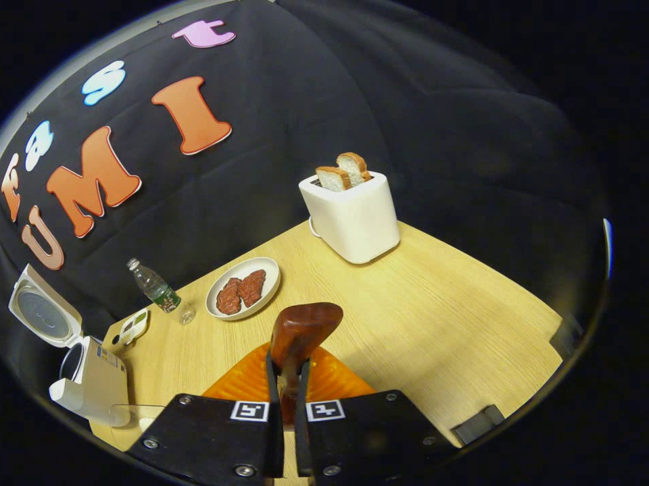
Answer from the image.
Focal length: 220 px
- the camera and point (436,225) less than 50 cm apart?
- No
- the camera and point (332,373) less than 4 cm apart?
- No
- the camera and point (418,199) less than 54 cm apart?
- No
- the camera and point (327,207) less than 20 cm apart?
- No
